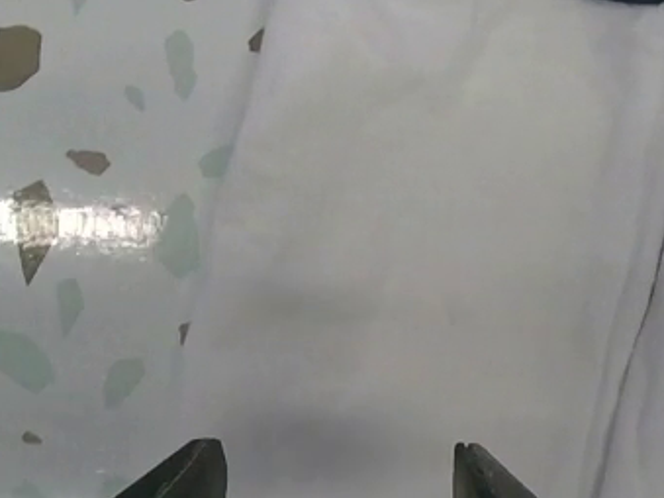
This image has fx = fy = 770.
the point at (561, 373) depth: 216 millimeters
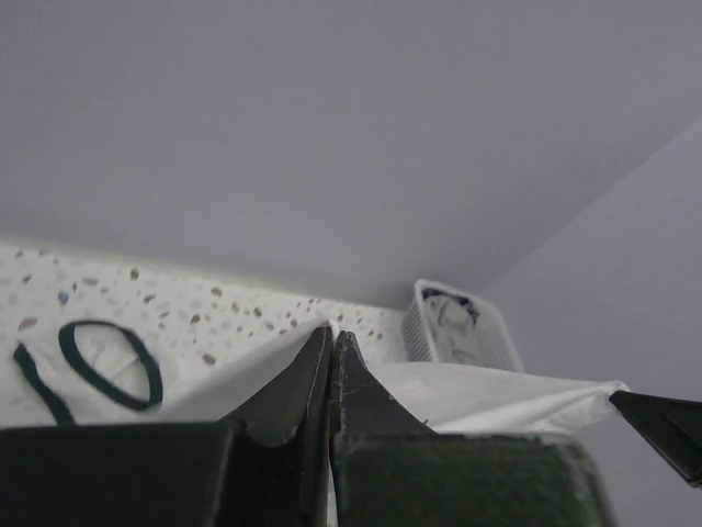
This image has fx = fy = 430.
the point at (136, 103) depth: 501 millimeters
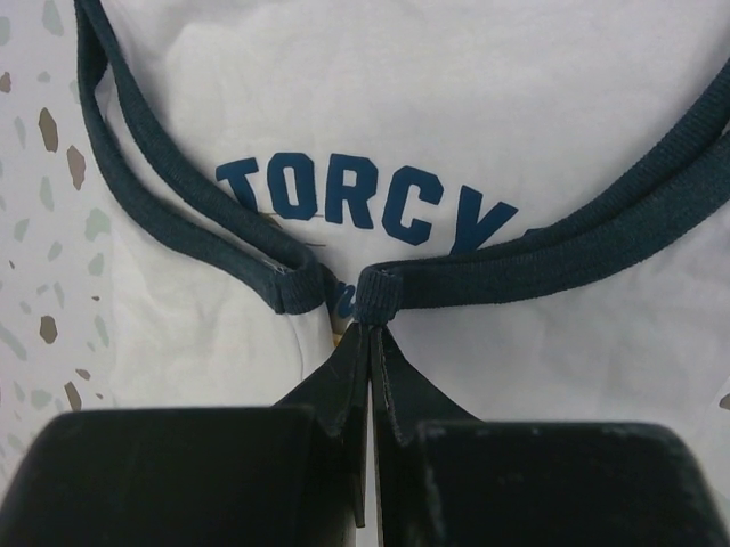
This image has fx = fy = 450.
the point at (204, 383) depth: 220 millimeters
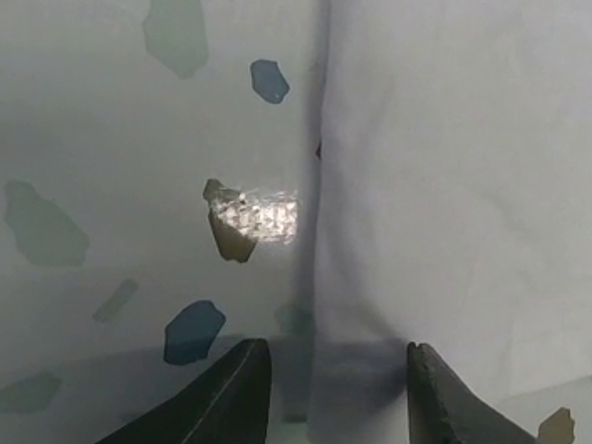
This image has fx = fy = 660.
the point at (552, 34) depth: 166 millimeters
